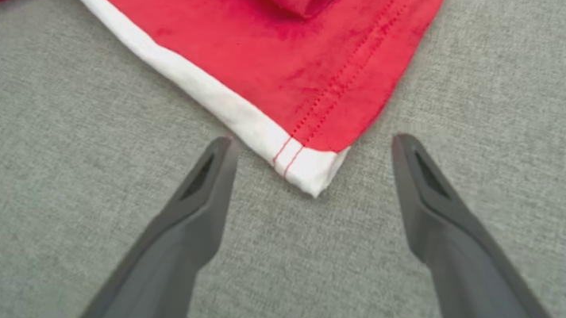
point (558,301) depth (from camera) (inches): 4
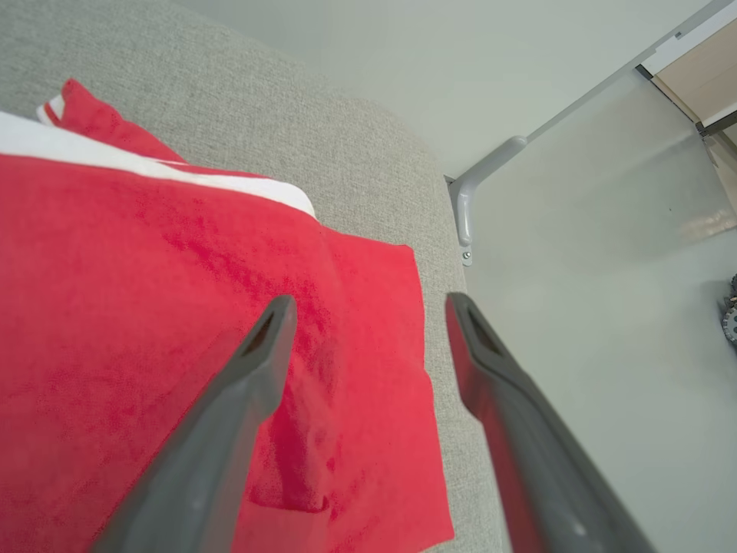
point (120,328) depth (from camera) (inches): 5
